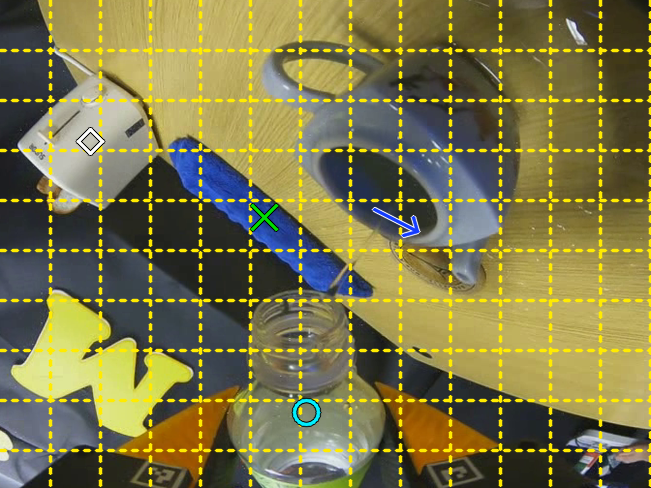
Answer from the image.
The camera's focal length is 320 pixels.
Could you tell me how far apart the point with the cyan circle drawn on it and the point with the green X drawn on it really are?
Around 12.1 inches
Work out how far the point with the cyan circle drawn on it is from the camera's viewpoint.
Around 3.4 inches
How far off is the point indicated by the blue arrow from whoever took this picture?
Around 4.0 inches
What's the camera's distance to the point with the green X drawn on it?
Around 14.5 inches
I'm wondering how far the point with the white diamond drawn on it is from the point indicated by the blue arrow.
Around 14.4 inches
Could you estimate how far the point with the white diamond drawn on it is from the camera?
Around 10.4 inches
